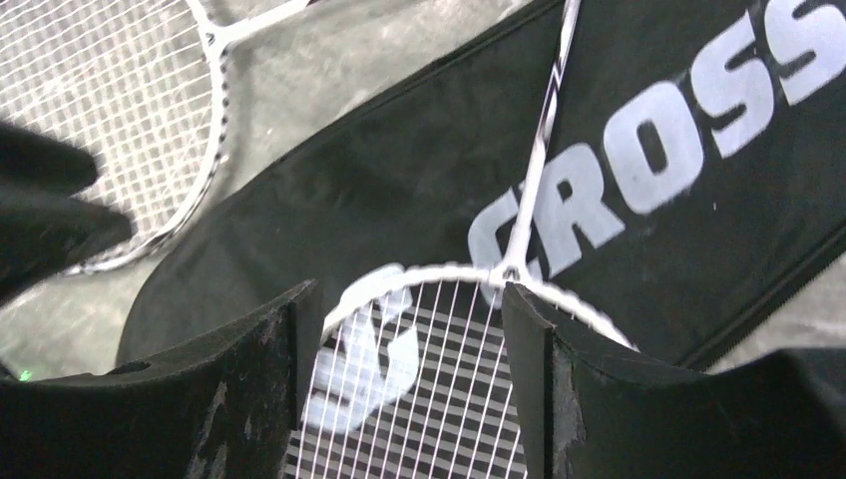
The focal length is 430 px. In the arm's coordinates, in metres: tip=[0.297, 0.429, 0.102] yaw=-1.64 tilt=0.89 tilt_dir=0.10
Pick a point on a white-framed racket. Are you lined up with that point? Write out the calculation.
White-framed racket: pixel (113, 64)
Going straight down, the gripper lands at: (454, 273)
Offset right in the image ≈ -0.216 m
Offset up in the image ≈ 0.129 m
Image right, in the arm's axes = (cos(yaw), sin(yaw)) = (cos(-1.64), sin(-1.64)) = (-0.069, -0.998)
Image up, in the arm's axes = (-sin(yaw), cos(yaw)) = (0.998, -0.069)
Move = offset right · image right + offset up · image up = -0.216 · (-0.069, -0.998) + 0.129 · (0.998, -0.069) = (0.144, 0.207) m
Goal = tip + move = (0.297, 0.429) + (0.144, 0.207) = (0.441, 0.636) m
Distance to move = √(0.144² + 0.207²) = 0.252 m
Lined up (within 0.02 m)? 0.252 ≥ 0.02, so no
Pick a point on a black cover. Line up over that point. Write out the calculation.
Black cover: pixel (709, 79)
Going straight down, the gripper lands at: (454, 273)
Offset right in the image ≈ 0.126 m
Offset up in the image ≈ 0.096 m
Image right, in the arm's axes = (cos(yaw), sin(yaw)) = (cos(-1.64), sin(-1.64)) = (-0.069, -0.998)
Image up, in the arm's axes = (-sin(yaw), cos(yaw)) = (0.998, -0.069)
Move = offset right · image right + offset up · image up = 0.126 · (-0.069, -0.998) + 0.096 · (0.998, -0.069) = (0.087, -0.132) m
Goal = tip + move = (0.297, 0.429) + (0.087, -0.132) = (0.384, 0.297) m
Distance to move = √(0.087² + (-0.132)²) = 0.158 m
Lined up before the move (within 0.02 m)? 0.158 ≥ 0.02, so no
